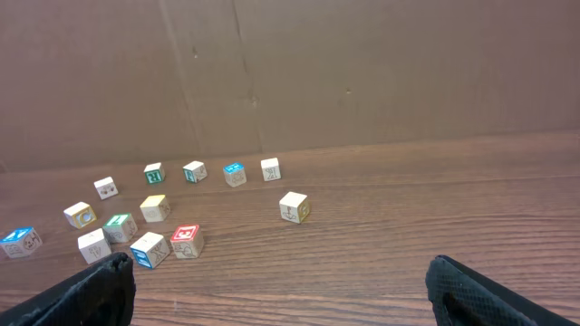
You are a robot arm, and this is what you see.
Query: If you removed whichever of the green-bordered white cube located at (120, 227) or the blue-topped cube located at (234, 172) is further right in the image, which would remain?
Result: the green-bordered white cube
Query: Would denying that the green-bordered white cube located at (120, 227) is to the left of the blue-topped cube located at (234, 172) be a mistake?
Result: yes
